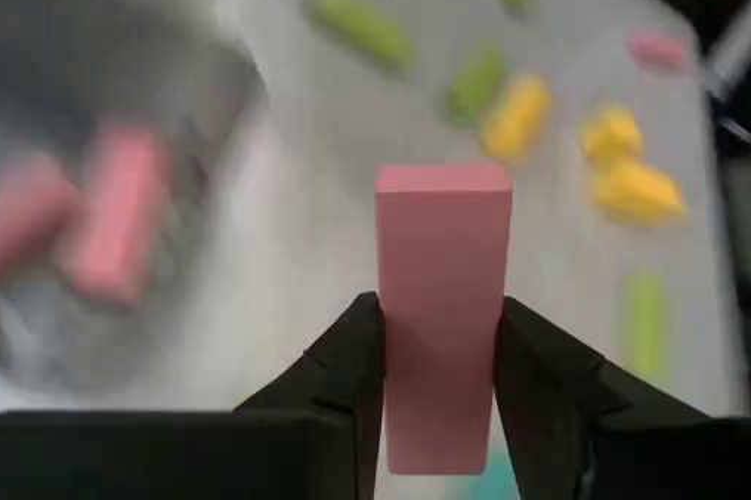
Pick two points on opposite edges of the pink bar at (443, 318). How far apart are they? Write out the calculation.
Real size ≈ 2.2 cm
Edges: (385, 318), (500, 318)
Size in pixels = 500 - 385 = 115 px
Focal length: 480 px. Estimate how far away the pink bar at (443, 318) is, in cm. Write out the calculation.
Depth = focal length * real size / size in pixels = 480 * 2.2 / 115 = 9.2 cm
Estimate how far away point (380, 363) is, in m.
0.085
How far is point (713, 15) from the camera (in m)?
0.592
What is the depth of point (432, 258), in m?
0.088
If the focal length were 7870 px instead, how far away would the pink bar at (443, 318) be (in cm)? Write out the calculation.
Depth = focal length * real size / size in pixels = 7870 * 2.2 / 115 = 150.6 cm
